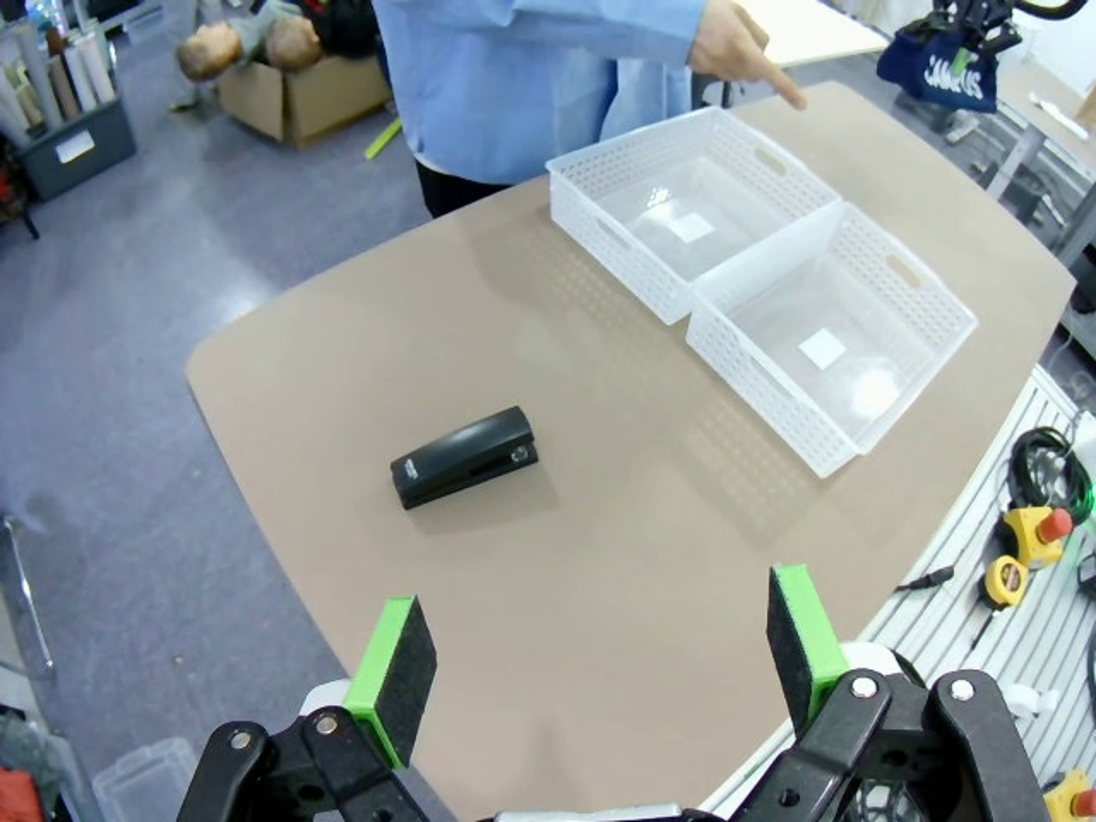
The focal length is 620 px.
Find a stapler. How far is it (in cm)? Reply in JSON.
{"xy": [466, 456], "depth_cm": 47.5}
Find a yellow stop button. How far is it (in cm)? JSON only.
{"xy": [1028, 523], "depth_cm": 63.3}
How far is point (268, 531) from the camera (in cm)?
47.1
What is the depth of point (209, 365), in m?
0.545
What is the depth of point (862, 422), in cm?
58.1
